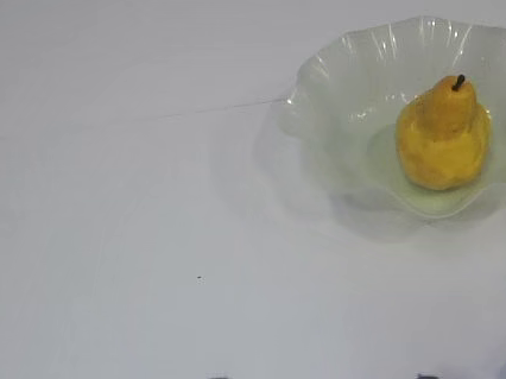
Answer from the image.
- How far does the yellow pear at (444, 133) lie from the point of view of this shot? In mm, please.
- 398mm.
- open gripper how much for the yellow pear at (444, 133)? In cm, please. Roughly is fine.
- 7cm.
